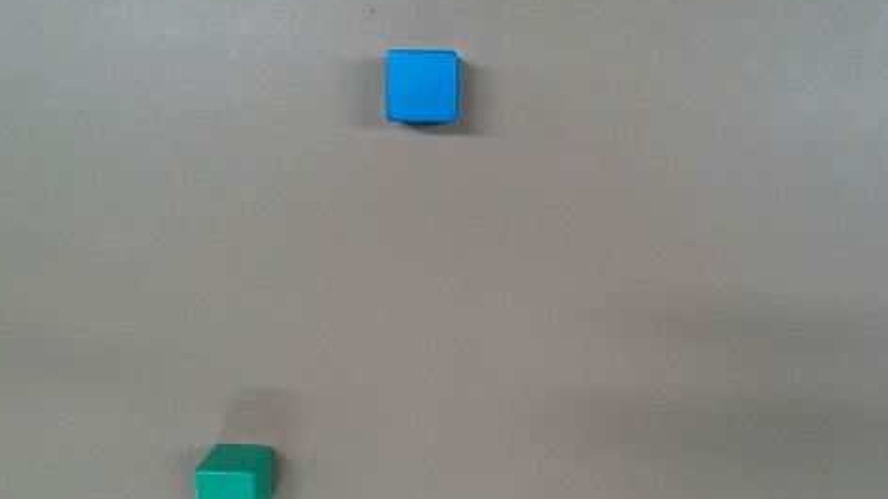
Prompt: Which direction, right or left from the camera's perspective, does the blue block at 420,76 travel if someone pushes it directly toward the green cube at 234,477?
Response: left

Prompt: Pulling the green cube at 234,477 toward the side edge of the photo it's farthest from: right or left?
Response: right

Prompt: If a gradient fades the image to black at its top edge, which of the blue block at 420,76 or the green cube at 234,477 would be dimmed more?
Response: the blue block

